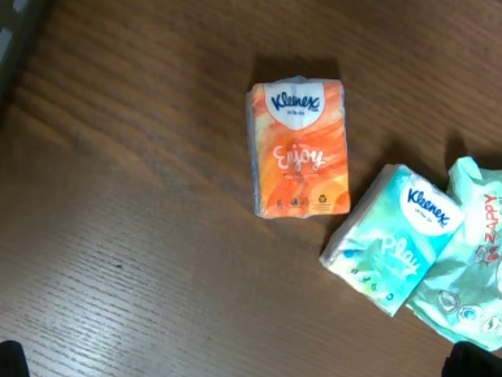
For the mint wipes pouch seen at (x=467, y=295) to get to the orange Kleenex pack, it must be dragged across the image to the left.
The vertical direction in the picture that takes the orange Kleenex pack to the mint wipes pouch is down.
